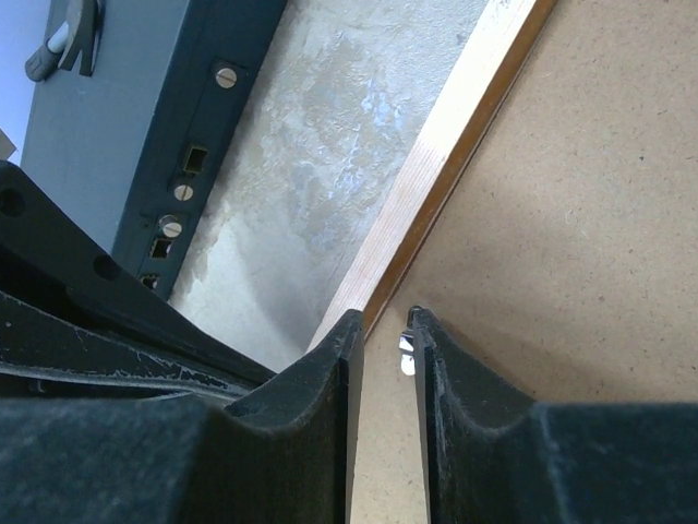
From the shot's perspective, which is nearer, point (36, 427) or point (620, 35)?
point (36, 427)

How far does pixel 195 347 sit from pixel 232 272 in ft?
0.323

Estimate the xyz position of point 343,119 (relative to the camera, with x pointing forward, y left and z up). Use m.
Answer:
(0.203, 0.002, 0.060)

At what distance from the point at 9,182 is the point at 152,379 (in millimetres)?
70

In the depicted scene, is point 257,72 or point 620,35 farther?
point 257,72

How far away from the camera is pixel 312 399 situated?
0.079 m

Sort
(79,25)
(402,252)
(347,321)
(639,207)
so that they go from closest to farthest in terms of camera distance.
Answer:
(639,207) → (347,321) → (402,252) → (79,25)

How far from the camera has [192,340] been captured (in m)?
0.171

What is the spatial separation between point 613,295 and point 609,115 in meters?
0.045

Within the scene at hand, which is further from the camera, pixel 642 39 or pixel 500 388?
pixel 642 39

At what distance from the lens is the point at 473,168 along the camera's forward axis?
141 mm

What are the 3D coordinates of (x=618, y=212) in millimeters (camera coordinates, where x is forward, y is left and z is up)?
(109, -66, 12)

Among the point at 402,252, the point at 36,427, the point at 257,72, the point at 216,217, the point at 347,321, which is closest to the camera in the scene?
the point at 36,427

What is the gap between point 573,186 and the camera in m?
0.118

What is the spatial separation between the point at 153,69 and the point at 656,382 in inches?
9.91

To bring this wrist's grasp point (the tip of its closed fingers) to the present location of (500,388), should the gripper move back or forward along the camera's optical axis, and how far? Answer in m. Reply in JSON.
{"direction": "back", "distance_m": 0.067}

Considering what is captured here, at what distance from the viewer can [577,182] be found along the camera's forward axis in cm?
11.7

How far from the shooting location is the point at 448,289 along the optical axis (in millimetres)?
146

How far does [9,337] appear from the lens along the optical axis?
0.134m

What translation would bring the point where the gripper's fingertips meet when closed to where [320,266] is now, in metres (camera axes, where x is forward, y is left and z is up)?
(0.061, 0.025, 0.016)

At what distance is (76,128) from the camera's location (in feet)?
1.137

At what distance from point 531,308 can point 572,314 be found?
0.037 feet

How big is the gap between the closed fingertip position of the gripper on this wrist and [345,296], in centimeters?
2.4

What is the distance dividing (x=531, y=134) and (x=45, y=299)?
15.0cm

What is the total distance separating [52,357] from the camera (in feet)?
0.463

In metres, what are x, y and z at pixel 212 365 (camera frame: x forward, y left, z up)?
(0.173, 0.048, -0.037)

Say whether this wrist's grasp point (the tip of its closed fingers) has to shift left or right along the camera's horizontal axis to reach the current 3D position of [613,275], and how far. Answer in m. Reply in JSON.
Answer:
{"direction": "right", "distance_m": 0.052}
